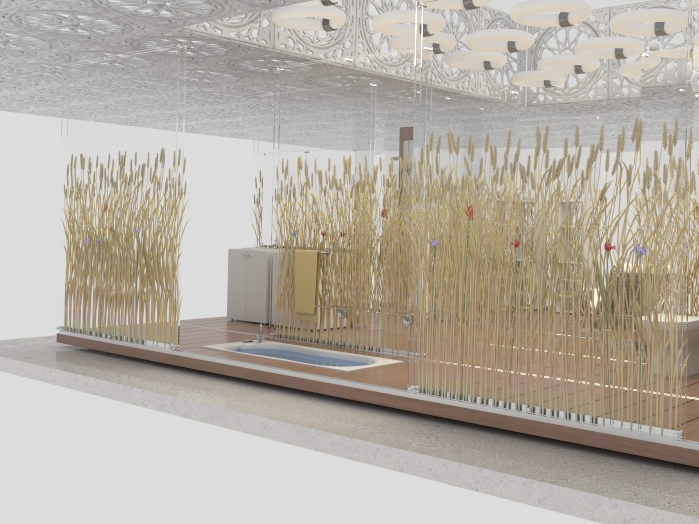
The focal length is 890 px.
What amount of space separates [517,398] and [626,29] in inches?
88.0

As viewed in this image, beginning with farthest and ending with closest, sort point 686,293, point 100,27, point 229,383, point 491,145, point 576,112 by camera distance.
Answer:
point 100,27
point 229,383
point 491,145
point 576,112
point 686,293

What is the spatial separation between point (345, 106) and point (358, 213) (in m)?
0.97

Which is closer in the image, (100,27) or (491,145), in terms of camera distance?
(491,145)

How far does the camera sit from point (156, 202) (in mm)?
7665

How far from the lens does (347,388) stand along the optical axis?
6297 millimetres

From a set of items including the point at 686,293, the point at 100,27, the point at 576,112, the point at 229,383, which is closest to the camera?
the point at 686,293

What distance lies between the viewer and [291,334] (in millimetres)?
8369

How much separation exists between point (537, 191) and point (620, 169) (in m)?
0.53

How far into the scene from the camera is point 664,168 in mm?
4764

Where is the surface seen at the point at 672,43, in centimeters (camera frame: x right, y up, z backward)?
(173, 117, -472)

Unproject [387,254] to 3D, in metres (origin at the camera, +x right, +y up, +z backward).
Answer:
(0.33, 0.07, -7.61)

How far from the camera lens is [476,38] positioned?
5518 mm

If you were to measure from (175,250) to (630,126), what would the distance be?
4107 millimetres

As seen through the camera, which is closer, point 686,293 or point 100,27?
point 686,293

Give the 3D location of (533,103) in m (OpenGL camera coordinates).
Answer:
(1.10, 0.95, -5.27)

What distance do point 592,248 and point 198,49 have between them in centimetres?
501

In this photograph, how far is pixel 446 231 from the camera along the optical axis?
18.7 ft

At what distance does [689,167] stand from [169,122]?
4422mm

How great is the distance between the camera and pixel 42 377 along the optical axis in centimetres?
763

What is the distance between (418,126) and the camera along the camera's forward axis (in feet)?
19.1

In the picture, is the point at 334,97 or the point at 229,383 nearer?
the point at 229,383

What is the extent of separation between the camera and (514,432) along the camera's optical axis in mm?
5601
